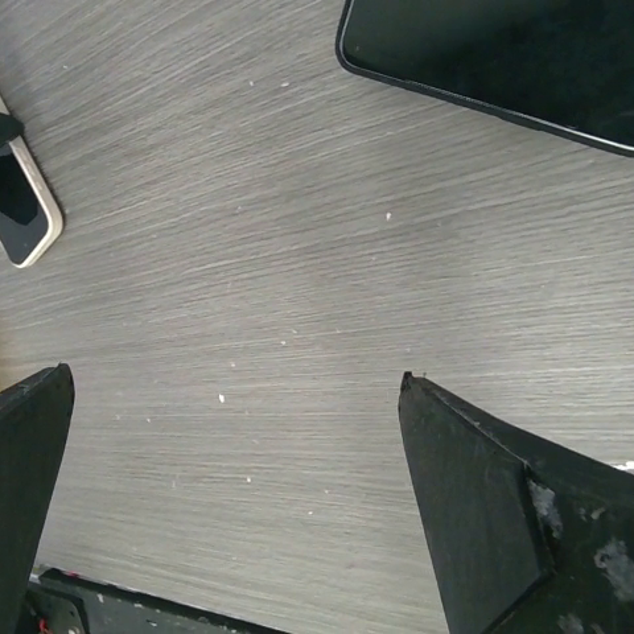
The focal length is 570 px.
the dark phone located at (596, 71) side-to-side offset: 14.3 cm to the right
